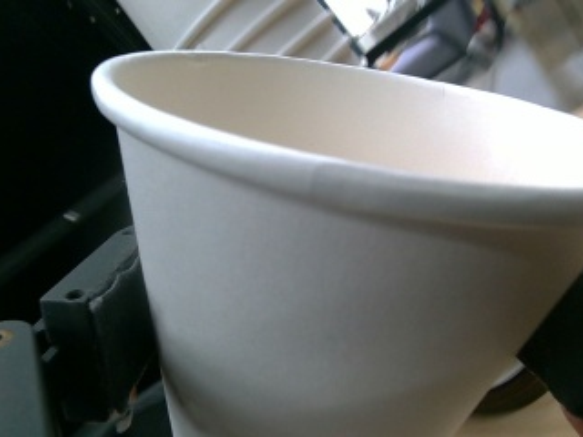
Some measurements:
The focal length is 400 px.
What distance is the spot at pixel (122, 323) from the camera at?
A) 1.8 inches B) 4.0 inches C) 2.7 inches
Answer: C
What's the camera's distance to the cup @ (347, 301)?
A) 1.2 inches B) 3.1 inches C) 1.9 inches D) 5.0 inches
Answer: C
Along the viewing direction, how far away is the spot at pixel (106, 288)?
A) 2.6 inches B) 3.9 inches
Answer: A
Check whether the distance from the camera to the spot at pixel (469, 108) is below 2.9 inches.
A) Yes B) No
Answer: B
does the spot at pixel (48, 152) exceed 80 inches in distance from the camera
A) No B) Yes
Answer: A
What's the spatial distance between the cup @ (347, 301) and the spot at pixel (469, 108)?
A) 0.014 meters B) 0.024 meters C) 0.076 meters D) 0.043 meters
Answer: C
